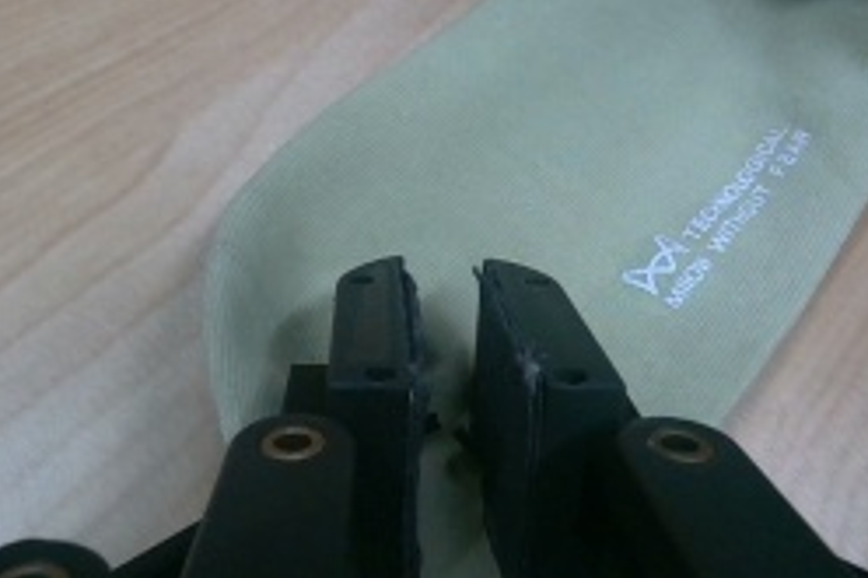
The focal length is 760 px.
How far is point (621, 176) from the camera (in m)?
0.117
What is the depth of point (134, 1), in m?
0.141
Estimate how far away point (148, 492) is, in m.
0.105
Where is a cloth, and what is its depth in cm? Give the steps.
Pixel: (635, 134)
Endpoints: (455, 28), (772, 345)
Apparent span = sqrt((772 - 455)**2 + (345 - 28)**2) = 448 px
Real span ~ 7.2 cm
Depth = focal length * real span / apparent span = 760 * 7.2 / 448 = 12.2 cm
